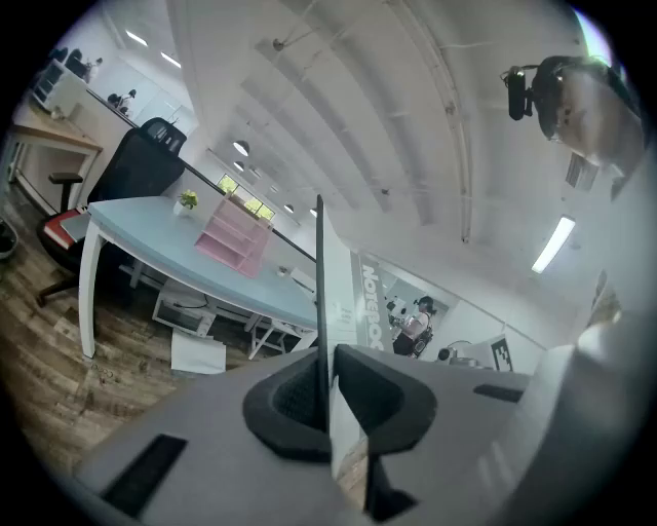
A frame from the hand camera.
Operator: What depth would a depth sensor at the camera report for the spot at pixel (461,257), in m?
Robot: 2.93
Operator: How far into the scene is the spot at pixel (410,142), counting from the camera, in m?
Robot: 2.17
Operator: Find the depth of the spot at pixel (225,352). Measure in m.
Robot: 0.95
